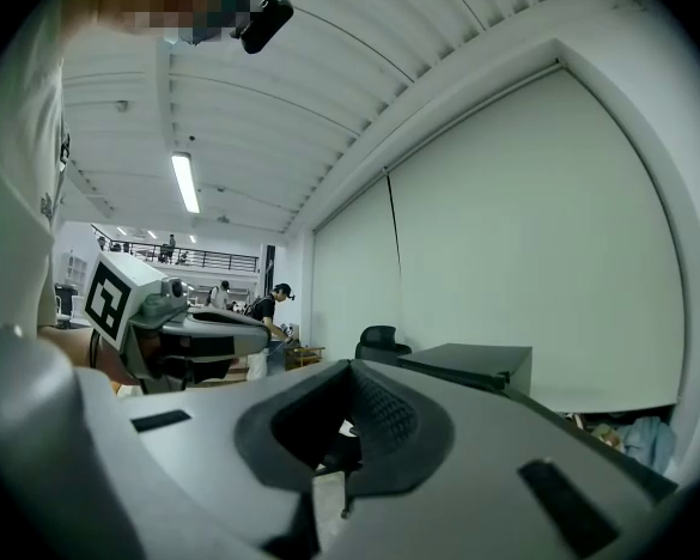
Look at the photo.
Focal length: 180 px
1. Could you tell me how far apart the spot at pixel (x=318, y=271) and the spot at pixel (x=297, y=109) really are (feet)?
about 6.8 feet
2. camera to the spot at pixel (x=293, y=139) distance pls
Measure in feet.
about 5.1 feet
3. So how far away from us is the spot at pixel (x=460, y=183) in this picture (feet)?
about 3.4 feet
4. Which is farther out, the spot at pixel (x=318, y=271) or the spot at pixel (x=424, y=184)?
the spot at pixel (x=318, y=271)
5. How far away from the viewer does the spot at pixel (x=297, y=109) sit (feet)?
about 4.0 feet
6. Depth check: which is nearer the camera, the spot at pixel (x=370, y=384) or the spot at pixel (x=414, y=170)?
the spot at pixel (x=370, y=384)
